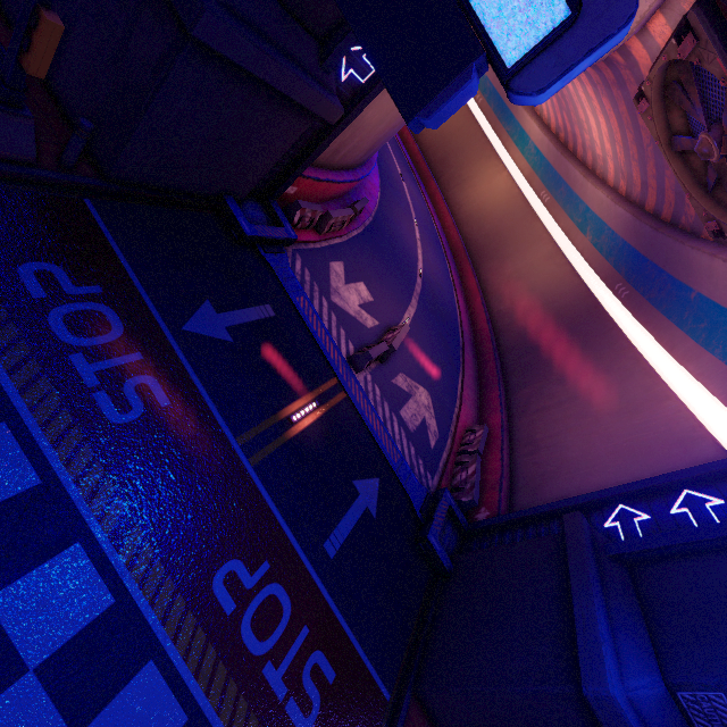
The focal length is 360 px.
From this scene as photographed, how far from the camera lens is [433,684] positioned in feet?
24.5

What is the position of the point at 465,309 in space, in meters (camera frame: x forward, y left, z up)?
(28.39, -7.94, 4.21)

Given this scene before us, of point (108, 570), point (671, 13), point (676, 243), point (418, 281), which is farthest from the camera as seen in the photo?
point (418, 281)

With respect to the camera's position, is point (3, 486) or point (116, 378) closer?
point (3, 486)

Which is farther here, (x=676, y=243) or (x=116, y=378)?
(x=676, y=243)

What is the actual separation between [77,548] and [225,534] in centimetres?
211

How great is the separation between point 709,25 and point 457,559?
13.9 meters

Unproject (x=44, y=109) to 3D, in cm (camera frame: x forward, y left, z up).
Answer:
(707, 619, 494)

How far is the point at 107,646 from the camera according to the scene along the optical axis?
4.51 metres

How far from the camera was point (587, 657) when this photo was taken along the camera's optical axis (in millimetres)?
6086

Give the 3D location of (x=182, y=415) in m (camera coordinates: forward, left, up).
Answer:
(6.63, 3.30, -0.94)

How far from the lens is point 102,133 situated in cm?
707

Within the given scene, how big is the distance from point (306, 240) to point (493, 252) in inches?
944

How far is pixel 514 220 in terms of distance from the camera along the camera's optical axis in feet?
106

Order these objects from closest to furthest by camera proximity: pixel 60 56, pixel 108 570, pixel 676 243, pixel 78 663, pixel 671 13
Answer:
pixel 78 663, pixel 108 570, pixel 60 56, pixel 671 13, pixel 676 243

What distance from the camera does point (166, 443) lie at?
6.18 metres

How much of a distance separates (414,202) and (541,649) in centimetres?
3250

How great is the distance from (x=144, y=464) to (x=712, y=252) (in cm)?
1900

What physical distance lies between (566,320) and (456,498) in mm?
15113

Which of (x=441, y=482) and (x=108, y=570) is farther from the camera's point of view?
(x=441, y=482)

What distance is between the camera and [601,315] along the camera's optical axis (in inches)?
799

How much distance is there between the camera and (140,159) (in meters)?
7.41

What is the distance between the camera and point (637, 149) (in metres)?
17.4
